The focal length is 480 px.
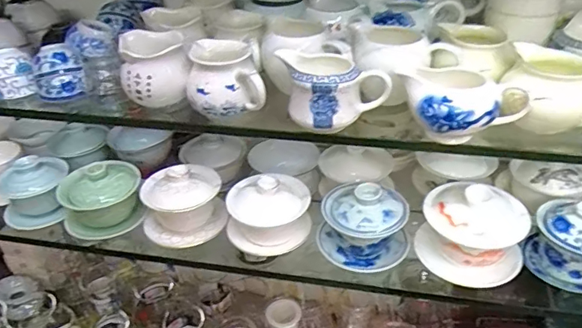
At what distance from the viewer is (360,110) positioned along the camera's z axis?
1.472ft

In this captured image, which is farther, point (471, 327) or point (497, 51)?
point (471, 327)

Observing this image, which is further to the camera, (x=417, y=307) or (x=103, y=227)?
(x=417, y=307)

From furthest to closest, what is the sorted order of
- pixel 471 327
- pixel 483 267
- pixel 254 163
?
pixel 471 327 → pixel 254 163 → pixel 483 267

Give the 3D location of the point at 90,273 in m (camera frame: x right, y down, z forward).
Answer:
(-0.404, 0.221, 0.968)

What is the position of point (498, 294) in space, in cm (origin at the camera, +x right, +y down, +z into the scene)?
(36.2, 22.7, 83.8)

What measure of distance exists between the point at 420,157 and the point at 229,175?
0.25m

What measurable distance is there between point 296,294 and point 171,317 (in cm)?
23.6

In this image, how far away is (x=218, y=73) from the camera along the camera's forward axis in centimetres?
46.5

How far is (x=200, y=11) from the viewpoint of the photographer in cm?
58.9

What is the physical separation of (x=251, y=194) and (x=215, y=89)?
0.14 meters

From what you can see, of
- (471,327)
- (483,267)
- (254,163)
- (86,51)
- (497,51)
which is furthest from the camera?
(471,327)

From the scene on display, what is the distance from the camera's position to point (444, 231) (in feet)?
1.62

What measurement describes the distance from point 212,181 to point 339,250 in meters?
0.17

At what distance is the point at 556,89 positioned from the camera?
0.41 m

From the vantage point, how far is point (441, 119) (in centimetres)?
40.3

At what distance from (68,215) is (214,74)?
0.30 meters

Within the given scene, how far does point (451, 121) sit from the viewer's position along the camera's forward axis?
398mm

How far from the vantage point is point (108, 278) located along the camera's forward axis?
961 millimetres

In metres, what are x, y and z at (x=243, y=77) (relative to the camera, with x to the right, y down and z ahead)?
(-0.045, -0.083, 0.460)

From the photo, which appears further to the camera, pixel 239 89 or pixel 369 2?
pixel 369 2

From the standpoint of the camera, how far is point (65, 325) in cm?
86.9

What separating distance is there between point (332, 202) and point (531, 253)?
8.87 inches
